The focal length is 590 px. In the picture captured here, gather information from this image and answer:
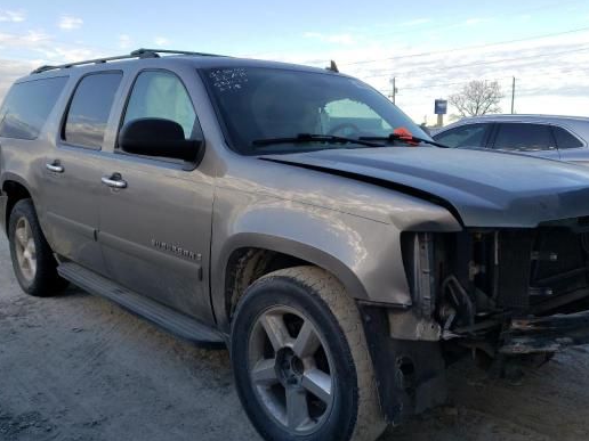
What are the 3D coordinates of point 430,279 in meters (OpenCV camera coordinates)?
(0.54, 0.23, 2.29)

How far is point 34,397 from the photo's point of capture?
348 cm

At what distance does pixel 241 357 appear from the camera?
296 cm

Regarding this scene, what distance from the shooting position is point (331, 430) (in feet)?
8.34

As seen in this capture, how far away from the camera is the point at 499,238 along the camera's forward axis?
7.90 ft

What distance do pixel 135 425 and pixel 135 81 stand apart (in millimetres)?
2179

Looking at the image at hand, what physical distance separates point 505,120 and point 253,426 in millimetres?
6272

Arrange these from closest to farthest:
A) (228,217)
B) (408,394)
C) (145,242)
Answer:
(408,394), (228,217), (145,242)

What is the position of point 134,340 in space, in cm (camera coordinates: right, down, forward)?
(-118, 89, 437)

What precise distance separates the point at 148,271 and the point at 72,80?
198 cm

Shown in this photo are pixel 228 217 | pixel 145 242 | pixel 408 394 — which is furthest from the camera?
pixel 145 242

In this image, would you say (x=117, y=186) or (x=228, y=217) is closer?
(x=228, y=217)

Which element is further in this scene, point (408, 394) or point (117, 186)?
point (117, 186)

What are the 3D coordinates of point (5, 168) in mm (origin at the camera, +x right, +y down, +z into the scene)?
(-2616, -472, 5460)

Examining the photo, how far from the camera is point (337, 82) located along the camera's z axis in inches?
163

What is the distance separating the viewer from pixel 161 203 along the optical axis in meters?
3.45

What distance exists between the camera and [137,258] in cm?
377

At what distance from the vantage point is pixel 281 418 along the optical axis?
2.83m

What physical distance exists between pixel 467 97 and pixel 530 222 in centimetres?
6721

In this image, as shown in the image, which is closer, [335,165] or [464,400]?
[335,165]

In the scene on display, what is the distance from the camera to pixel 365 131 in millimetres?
3774

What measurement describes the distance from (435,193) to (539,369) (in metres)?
2.01

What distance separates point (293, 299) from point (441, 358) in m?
0.70
